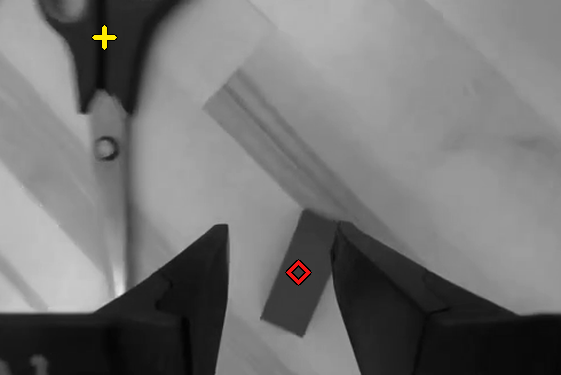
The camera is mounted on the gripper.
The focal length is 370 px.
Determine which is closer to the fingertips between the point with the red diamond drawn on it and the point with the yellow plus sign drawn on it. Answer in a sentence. The point with the red diamond drawn on it, it's closer.
